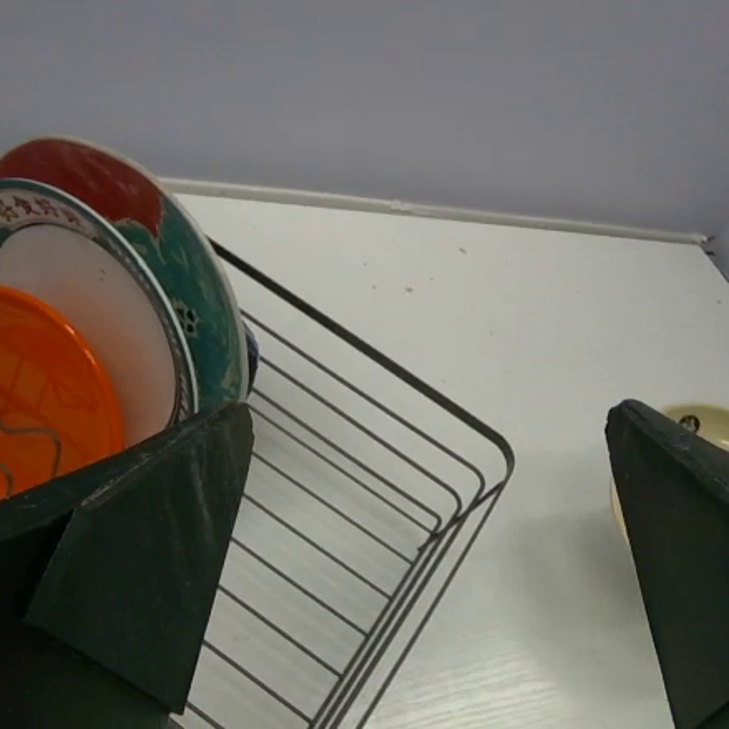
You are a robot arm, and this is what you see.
The gripper tips — how far from the red plate @ (85, 181), in centimetres? 29 centimeters
The gripper tips — how far from the dish rack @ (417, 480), in centimetres? 39 centimeters
The gripper tips — how far from the orange plate @ (19, 397), in centimetres? 33 centimeters
The gripper tips — how far from the teal-rimmed white plate @ (143, 306), in centimetres? 26 centimeters
